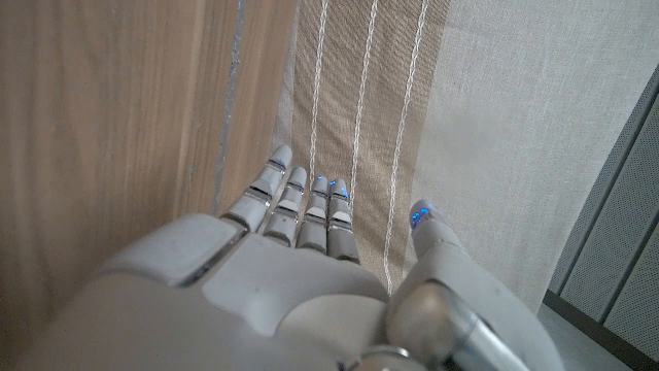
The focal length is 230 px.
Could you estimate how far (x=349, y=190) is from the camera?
0.575 m

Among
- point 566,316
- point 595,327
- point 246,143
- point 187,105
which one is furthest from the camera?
point 566,316

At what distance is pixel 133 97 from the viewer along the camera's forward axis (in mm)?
152

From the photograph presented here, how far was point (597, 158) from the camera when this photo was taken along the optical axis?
21.85 inches

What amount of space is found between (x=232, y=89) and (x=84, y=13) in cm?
17.5

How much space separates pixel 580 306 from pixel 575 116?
1.047m

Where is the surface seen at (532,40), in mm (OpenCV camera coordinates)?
(429, -304, 497)

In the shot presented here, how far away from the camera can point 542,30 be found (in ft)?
1.612

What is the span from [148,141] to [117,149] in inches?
1.01

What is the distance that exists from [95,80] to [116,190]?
0.211 ft

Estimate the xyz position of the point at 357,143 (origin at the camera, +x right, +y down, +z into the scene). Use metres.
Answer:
(0.058, -0.110, 0.550)

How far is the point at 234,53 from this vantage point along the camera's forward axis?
27.0 centimetres

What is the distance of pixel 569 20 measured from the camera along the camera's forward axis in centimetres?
48.6

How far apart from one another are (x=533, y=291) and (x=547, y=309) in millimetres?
791

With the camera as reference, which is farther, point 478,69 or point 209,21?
point 478,69

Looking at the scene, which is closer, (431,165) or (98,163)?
(98,163)

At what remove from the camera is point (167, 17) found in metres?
0.163

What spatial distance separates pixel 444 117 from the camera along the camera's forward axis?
1.761 ft

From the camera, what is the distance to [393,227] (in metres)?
0.600

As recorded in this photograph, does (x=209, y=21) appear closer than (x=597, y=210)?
Yes

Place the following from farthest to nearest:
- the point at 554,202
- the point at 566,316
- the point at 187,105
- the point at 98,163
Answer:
1. the point at 566,316
2. the point at 554,202
3. the point at 187,105
4. the point at 98,163

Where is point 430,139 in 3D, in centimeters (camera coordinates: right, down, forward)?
(23.3, -11.9, 55.0)

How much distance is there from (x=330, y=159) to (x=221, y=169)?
0.289 metres
